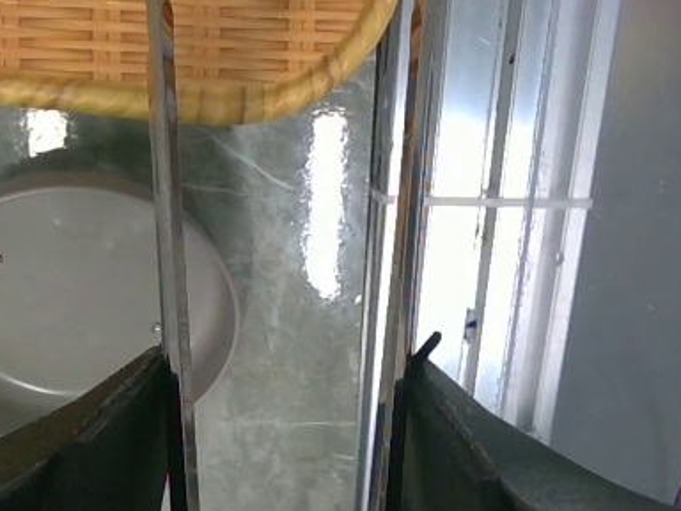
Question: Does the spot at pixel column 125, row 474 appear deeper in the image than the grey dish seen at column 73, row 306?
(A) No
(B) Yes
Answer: A

